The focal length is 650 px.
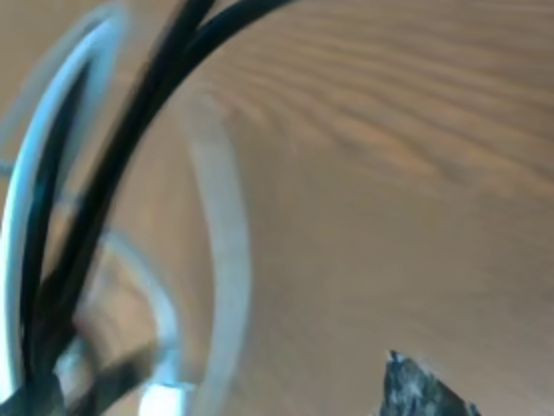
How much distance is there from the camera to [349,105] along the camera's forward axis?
42.1cm

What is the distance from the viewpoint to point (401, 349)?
1.167ft

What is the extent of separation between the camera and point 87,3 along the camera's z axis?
2.869ft

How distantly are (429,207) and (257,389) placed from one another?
180 millimetres

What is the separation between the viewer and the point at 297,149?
454 millimetres

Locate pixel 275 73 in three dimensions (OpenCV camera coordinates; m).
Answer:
(-0.003, -0.102, 0.492)

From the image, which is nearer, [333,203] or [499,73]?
[499,73]

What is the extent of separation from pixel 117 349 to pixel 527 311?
0.431 metres

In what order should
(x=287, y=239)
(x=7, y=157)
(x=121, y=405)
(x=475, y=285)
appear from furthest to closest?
(x=7, y=157)
(x=121, y=405)
(x=287, y=239)
(x=475, y=285)

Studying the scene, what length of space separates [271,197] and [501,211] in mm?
185

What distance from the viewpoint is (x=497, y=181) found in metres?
0.328

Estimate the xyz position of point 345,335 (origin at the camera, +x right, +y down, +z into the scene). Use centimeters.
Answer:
(3.9, 7.5, 39.1)

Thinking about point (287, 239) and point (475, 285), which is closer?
point (475, 285)

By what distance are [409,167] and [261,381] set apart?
0.587 ft

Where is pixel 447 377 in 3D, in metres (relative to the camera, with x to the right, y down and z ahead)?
(0.082, 0.083, 0.331)

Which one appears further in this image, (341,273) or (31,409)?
(341,273)

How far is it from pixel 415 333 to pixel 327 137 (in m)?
0.145

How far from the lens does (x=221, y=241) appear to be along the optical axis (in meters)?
0.512

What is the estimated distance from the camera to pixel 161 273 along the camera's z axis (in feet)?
1.911

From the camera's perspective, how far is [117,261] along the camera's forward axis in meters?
0.663

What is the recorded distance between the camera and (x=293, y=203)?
0.449 m

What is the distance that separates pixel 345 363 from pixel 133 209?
335mm

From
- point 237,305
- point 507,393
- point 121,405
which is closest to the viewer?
point 507,393
